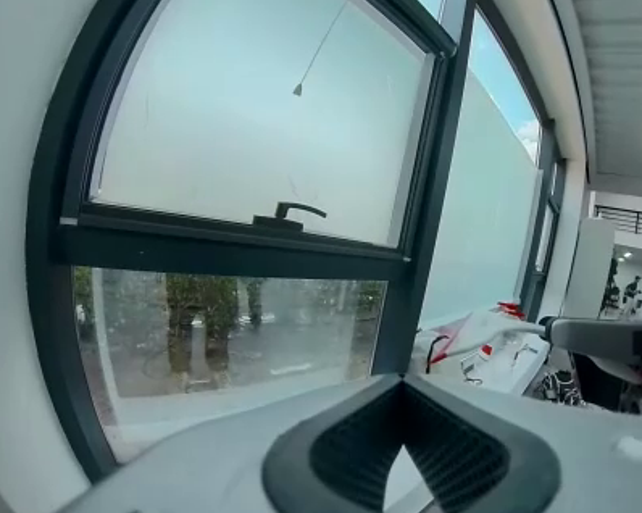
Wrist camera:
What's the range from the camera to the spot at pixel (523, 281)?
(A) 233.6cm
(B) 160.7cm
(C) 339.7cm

B

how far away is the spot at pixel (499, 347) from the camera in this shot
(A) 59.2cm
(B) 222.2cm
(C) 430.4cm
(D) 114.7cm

D

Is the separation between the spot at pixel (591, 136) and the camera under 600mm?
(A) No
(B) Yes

A

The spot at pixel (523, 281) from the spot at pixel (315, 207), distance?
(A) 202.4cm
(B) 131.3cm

A

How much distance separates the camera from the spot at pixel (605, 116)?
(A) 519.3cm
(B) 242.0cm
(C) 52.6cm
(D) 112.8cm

D

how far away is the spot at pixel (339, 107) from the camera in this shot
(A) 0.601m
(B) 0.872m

A

